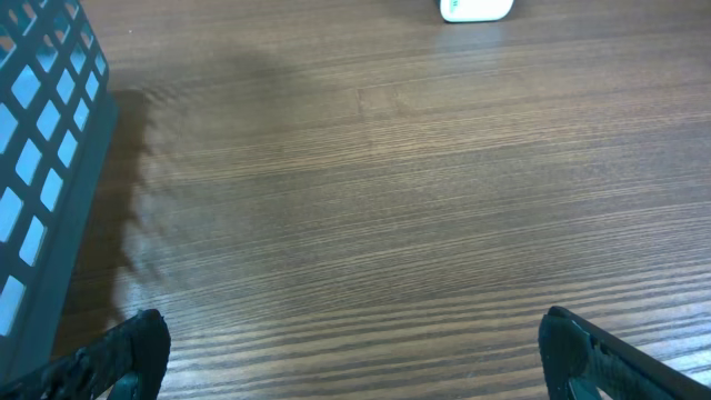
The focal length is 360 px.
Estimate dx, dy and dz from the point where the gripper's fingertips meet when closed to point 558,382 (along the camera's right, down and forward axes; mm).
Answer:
(48, 9, -11)

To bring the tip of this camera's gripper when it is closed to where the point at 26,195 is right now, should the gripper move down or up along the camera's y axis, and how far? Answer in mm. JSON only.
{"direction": "up", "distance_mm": 37}

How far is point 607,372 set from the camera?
0.225ft

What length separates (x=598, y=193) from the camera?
0.890 feet

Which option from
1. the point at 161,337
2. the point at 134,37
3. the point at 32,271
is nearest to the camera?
the point at 161,337

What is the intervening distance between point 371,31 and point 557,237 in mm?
318

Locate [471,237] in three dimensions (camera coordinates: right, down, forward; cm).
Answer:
(7.9, 2.5, 24.9)

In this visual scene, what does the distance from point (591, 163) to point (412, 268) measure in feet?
0.592

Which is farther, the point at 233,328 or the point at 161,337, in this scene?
the point at 233,328

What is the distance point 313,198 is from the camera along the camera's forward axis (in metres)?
0.273

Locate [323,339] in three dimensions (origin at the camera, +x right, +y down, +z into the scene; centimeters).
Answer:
(-1.9, 8.0, 20.8)

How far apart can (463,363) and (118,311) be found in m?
0.208

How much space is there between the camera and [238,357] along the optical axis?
202 millimetres

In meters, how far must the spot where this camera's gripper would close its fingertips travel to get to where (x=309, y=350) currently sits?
0.124

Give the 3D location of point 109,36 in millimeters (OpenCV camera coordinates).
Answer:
(-303, -201, 435)

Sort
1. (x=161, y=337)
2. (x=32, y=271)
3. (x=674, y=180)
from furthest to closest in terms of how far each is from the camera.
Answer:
(x=674, y=180), (x=32, y=271), (x=161, y=337)

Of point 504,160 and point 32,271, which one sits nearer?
point 32,271

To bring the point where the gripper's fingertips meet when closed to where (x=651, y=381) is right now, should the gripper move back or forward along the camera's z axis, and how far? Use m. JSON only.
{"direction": "back", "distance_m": 0.033}

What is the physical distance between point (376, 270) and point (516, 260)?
0.093 m

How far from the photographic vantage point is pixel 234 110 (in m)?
0.341

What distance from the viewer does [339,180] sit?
0.930ft

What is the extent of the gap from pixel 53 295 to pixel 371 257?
0.190 metres

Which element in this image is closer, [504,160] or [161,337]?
[161,337]

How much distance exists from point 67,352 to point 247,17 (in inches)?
16.24

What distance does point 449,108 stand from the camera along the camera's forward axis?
1.110ft

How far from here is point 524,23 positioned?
439 mm

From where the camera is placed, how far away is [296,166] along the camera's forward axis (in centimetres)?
29.5
